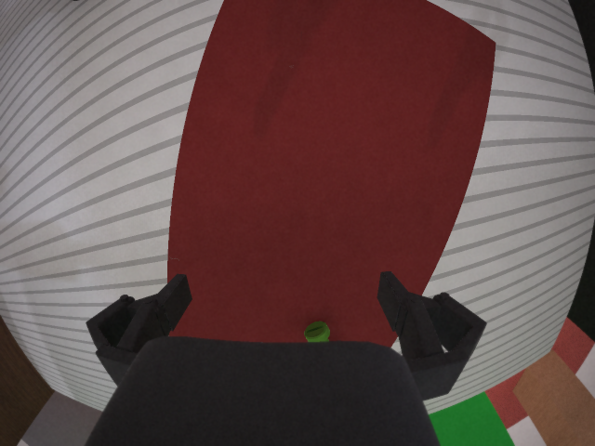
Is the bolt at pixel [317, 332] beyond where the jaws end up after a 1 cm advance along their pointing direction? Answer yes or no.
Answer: yes
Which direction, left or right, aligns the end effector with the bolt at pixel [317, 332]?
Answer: The bolt at pixel [317, 332]? right.
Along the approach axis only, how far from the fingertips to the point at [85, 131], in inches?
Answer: Estimated 1.8 in.
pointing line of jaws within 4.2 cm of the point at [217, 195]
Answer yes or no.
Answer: no
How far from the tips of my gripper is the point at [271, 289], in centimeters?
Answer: approx 5.3 cm
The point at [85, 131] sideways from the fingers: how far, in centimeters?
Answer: Should be 16.5 cm to the left.
